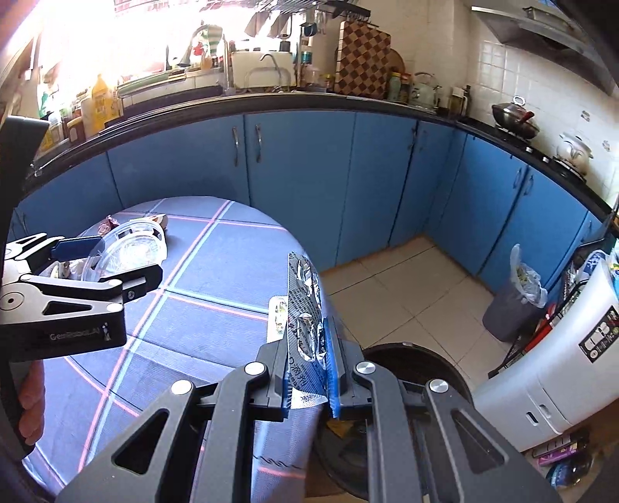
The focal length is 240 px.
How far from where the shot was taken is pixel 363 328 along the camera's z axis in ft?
3.067

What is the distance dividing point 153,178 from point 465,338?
131.8 cm

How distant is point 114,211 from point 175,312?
1.565 feet

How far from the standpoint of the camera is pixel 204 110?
0.458 m

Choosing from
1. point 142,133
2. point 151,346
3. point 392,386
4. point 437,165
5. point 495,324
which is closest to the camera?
point 392,386

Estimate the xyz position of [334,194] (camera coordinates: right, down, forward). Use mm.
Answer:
(92, -256, 853)

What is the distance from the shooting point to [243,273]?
0.958 ft

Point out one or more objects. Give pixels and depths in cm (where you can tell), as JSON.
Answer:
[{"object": "black trash bin", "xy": [422, 360], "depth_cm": 29.7}, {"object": "white appliance", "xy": [561, 368]}, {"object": "silver blister pack", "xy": [304, 310], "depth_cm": 10.7}]

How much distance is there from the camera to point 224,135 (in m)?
0.526

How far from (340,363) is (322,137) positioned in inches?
29.03

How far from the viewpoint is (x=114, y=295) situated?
0.303 ft

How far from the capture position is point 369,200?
96.8 cm

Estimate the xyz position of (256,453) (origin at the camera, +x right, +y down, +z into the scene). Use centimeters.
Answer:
(-4.3, 15.3, 14.3)

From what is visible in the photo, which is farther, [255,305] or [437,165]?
[437,165]

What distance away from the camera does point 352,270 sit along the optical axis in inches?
46.28

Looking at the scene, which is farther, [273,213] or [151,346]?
[273,213]

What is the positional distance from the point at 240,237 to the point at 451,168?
124.1 centimetres

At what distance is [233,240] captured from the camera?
1.117 feet
